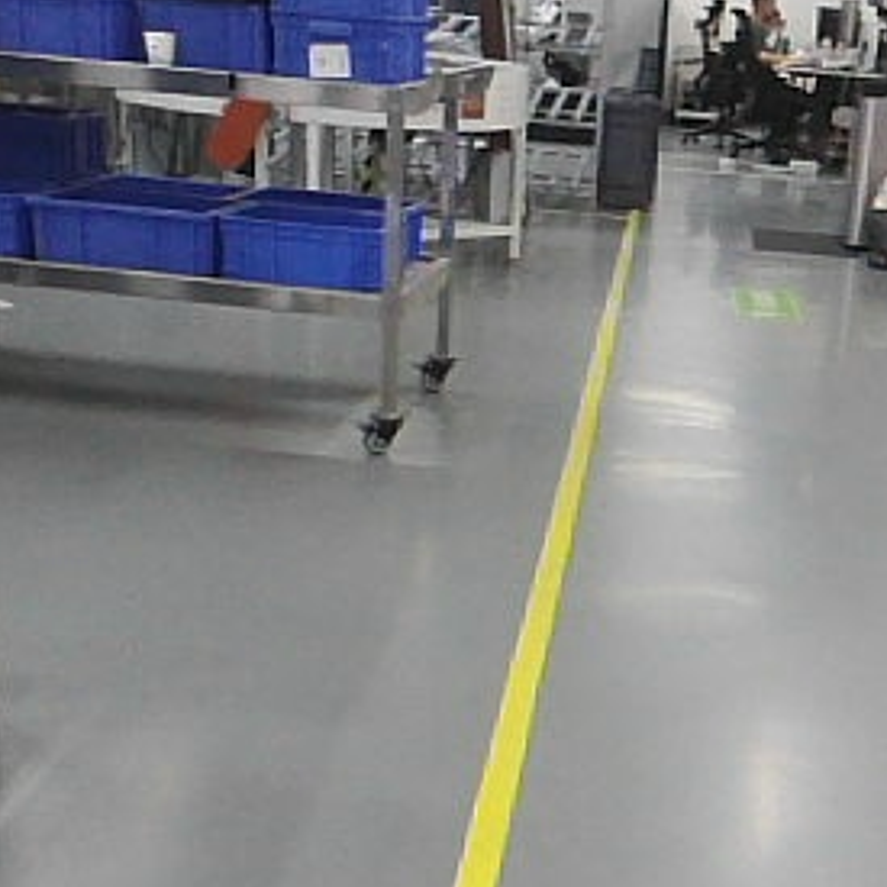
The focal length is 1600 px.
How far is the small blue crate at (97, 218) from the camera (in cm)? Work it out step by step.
Actual size ≈ 47.2 cm
Edge pixels: (32, 213), (219, 230)
Size in the image = sqrt((219 - 32)^2 + (230 - 213)^2) = 188 px
Distance = focal length * actual size / size in the image = 1600 * 47.2 / 188 = 401.7 cm
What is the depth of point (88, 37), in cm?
387.6
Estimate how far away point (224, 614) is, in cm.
297.5
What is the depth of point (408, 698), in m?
2.70
